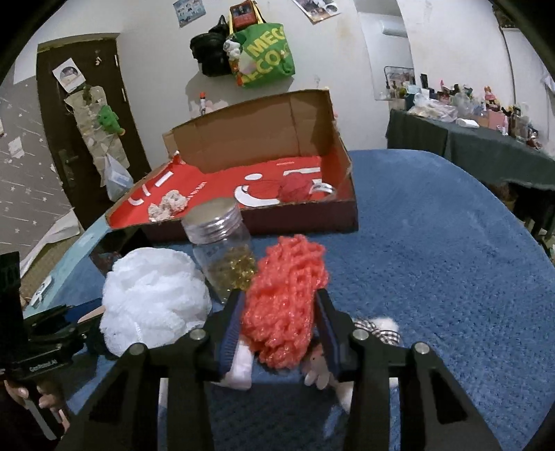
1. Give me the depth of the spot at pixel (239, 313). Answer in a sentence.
That's 10.3 cm.
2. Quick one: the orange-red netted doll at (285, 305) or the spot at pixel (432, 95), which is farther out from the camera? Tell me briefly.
The spot at pixel (432, 95), I'd say.
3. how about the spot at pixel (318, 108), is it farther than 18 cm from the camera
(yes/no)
Yes.
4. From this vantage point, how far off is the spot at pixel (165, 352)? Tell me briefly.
6.8 cm from the camera.
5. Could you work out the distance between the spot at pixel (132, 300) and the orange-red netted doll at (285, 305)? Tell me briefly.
~9.7 cm
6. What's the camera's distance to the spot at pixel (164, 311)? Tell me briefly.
Close to 11.2 cm.
